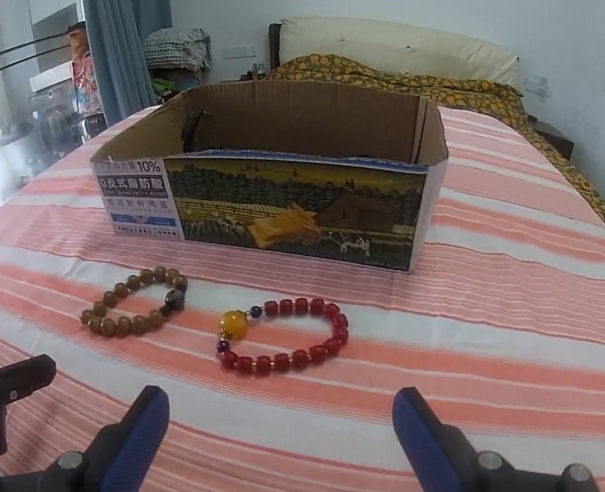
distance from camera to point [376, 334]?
20.7cm.
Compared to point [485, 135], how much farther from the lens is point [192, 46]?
153.3cm.
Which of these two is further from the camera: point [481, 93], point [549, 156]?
Point [481, 93].
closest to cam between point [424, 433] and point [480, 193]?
Point [424, 433].
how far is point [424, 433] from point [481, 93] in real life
239.3cm.
